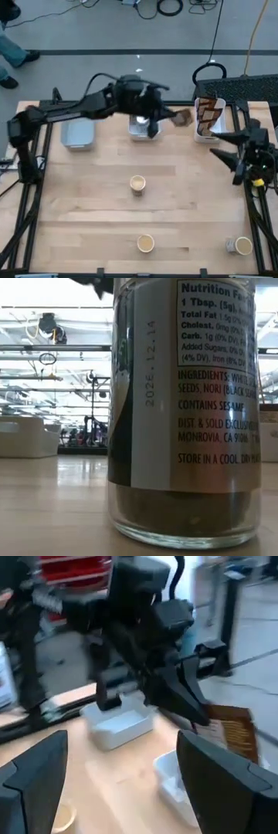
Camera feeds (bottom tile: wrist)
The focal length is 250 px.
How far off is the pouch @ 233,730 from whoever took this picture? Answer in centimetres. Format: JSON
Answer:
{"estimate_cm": 27.2}
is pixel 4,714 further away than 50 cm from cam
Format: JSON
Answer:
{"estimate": true}
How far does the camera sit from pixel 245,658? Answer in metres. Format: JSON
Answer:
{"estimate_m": 3.221}
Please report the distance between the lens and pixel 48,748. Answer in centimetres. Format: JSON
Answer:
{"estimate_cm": 7.9}
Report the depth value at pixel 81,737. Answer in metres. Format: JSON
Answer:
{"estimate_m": 0.744}
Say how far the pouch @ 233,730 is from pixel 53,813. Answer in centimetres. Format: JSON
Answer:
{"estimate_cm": 22.8}
